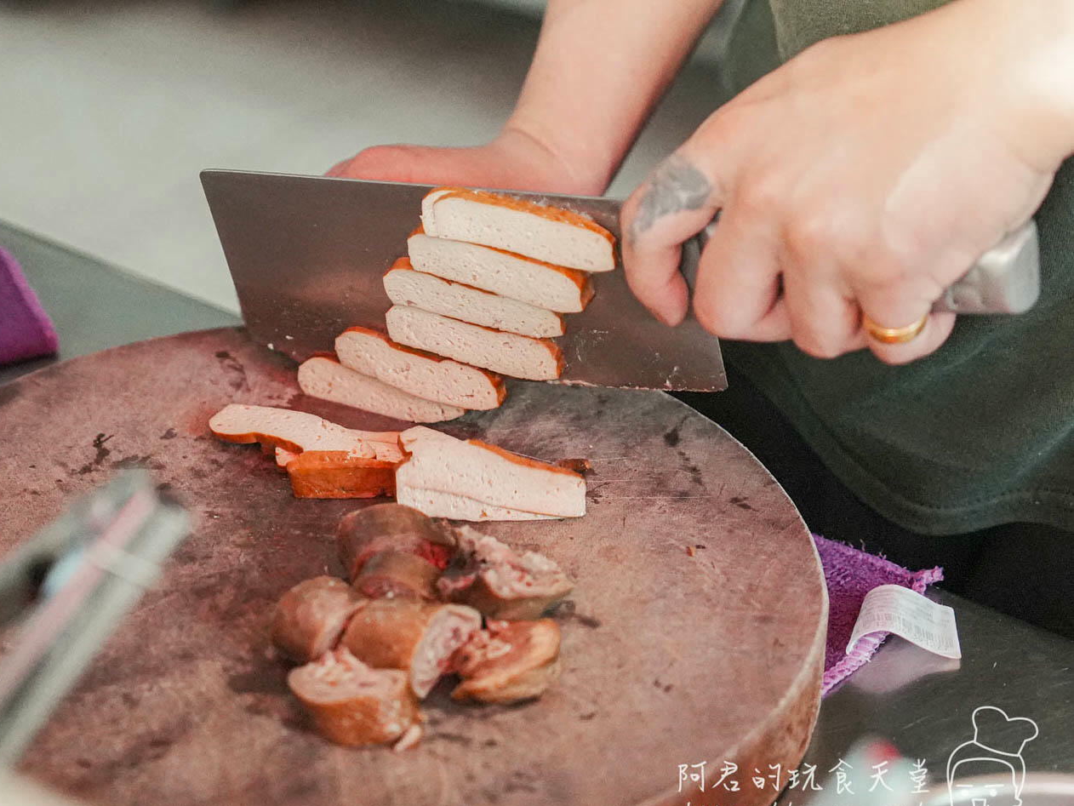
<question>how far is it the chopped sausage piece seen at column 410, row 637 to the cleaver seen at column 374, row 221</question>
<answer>Around 20 centimetres</answer>
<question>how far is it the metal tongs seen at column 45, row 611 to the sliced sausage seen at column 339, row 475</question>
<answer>Around 13 centimetres</answer>
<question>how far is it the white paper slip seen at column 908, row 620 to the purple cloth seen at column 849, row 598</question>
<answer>Around 3 centimetres</answer>
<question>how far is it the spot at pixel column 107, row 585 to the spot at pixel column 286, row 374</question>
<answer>Around 17 centimetres</answer>
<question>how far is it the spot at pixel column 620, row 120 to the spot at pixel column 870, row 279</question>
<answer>Around 22 centimetres</answer>
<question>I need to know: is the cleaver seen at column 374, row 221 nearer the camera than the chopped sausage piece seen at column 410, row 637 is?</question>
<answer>Nope</answer>
